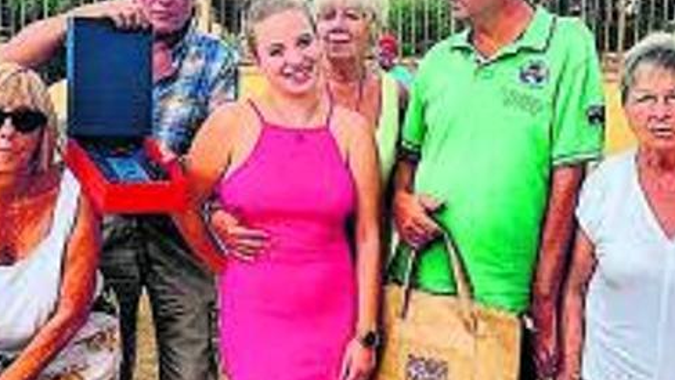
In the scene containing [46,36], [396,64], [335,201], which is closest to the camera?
[335,201]

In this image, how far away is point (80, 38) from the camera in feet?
10.2

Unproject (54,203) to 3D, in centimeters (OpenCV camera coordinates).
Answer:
(-65, 3, 290)

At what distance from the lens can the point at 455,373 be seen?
2.97 metres

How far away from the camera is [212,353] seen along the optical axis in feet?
12.1

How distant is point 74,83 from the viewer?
10.1 ft

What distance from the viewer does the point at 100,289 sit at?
3020mm

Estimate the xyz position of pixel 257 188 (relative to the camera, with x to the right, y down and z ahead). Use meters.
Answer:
(-0.18, 0.00, 2.86)

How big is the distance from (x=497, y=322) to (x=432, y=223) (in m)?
0.28

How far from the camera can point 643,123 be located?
2.64m

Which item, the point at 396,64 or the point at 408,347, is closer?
the point at 408,347

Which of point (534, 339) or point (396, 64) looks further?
point (396, 64)

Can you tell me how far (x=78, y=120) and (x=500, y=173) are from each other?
3.38 ft

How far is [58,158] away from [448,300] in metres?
0.98

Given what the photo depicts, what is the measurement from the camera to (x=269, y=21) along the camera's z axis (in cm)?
292

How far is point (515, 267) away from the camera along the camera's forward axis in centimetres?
295

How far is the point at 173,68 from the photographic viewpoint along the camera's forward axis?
138 inches

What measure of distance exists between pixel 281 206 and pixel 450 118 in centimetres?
45

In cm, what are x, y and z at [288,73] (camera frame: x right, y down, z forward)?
(-11, -27, 292)

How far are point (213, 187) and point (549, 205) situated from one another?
781 millimetres

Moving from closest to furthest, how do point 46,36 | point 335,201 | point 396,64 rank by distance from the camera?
point 335,201, point 46,36, point 396,64

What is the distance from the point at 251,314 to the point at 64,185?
52 cm
